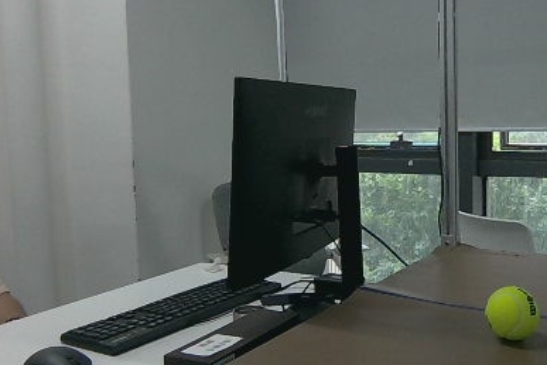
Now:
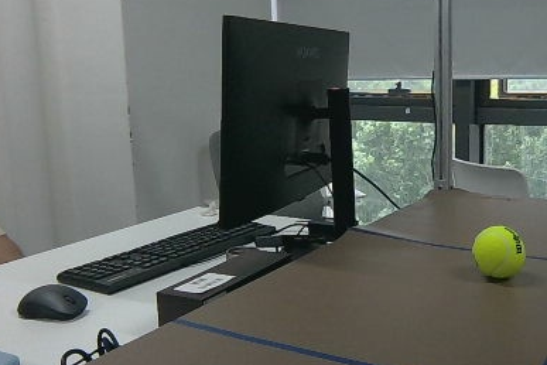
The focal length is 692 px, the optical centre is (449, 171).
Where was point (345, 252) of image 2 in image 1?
[355, 312]
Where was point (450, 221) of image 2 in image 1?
[459, 279]
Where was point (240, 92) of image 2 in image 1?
[251, 151]
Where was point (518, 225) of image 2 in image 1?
[529, 284]
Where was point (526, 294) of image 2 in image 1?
[542, 357]
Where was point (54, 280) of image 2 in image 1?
[58, 342]
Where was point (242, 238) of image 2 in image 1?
[248, 295]
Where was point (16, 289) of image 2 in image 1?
[19, 351]
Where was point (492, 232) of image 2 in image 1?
[505, 293]
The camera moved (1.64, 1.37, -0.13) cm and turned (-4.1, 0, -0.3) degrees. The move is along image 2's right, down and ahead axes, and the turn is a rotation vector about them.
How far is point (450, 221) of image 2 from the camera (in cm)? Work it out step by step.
Match in image 1: (459, 279)
Lens distortion: small
Without the rotation = (459, 279) rotated by (4.1, 0, 0.3) degrees = (458, 229)
Shift in x = 458 - 450 = 8 px, too small to triangulate
Depth ≈ 130.3 cm
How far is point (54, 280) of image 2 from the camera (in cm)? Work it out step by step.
Match in image 1: (58, 342)
Lens distortion: small
Without the rotation = (58, 342) rotated by (4.1, 0, 0.3) degrees = (63, 288)
Shift in x = 63 - 54 = 9 px, too small to triangulate
Depth ≈ 138.1 cm
